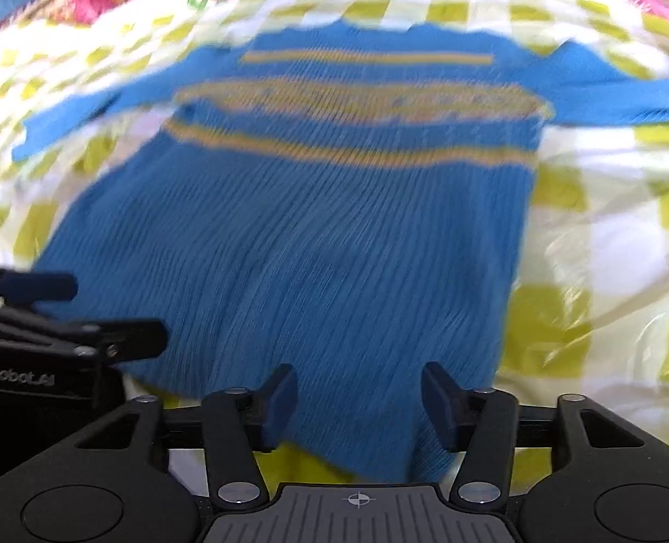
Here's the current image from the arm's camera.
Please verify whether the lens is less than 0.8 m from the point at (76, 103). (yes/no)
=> yes
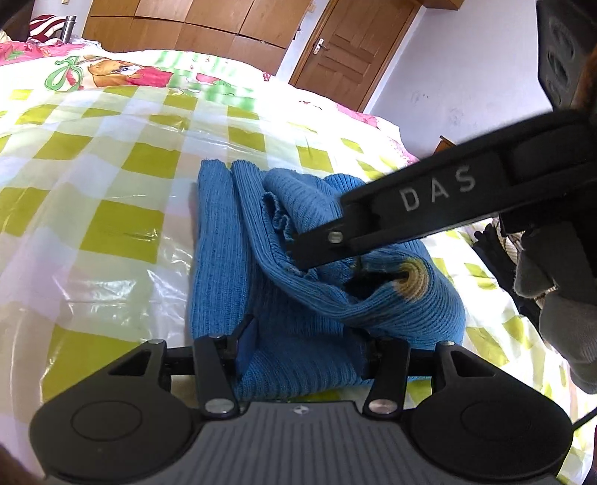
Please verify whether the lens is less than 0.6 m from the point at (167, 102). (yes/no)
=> yes
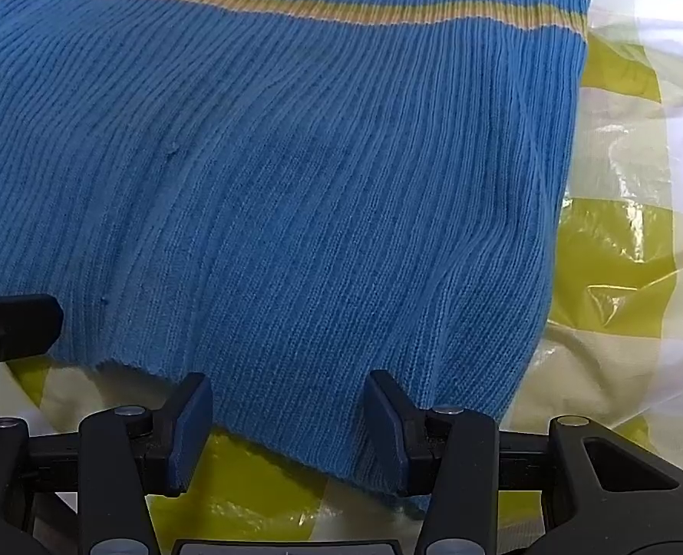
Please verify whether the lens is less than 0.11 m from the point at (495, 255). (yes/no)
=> no
